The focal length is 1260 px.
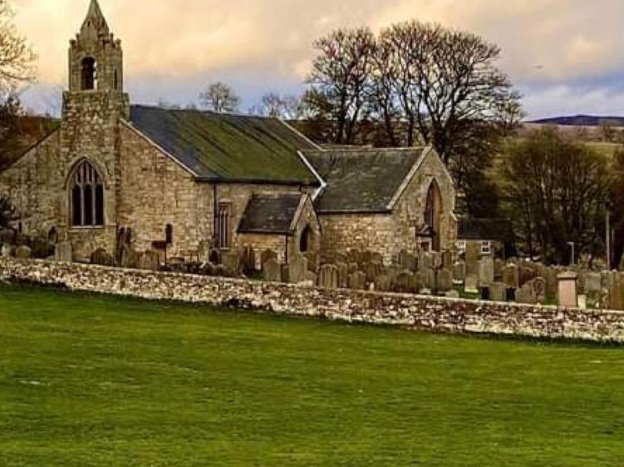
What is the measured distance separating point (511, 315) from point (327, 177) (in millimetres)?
25557

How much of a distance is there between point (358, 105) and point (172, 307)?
44.2m

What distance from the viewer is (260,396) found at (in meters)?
21.6

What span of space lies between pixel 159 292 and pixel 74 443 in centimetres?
2073

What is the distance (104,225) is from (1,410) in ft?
114

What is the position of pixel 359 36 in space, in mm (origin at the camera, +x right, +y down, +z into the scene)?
(3016, -12469, 80149)

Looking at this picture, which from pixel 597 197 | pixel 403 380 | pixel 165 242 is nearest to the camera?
pixel 403 380

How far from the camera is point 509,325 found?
3297cm

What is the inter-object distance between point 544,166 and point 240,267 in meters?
39.1

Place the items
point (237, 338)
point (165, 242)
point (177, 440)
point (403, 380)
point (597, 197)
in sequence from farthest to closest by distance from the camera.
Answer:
point (597, 197)
point (165, 242)
point (237, 338)
point (403, 380)
point (177, 440)

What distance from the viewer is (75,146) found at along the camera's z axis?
53910mm

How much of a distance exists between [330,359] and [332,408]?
638 cm

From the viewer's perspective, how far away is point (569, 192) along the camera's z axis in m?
77.7

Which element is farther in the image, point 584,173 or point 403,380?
point 584,173

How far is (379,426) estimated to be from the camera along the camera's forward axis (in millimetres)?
19197

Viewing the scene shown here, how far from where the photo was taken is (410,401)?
2179cm

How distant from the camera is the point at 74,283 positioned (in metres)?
38.7

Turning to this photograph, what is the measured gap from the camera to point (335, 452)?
55.4ft

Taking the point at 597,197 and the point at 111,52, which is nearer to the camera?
the point at 111,52

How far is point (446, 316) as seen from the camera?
3347cm

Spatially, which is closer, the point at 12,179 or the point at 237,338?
the point at 237,338

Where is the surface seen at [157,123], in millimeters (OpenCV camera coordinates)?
(-6692, -4759, 54531)

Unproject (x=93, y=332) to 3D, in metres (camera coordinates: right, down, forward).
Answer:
(-5.14, 2.32, 29.57)
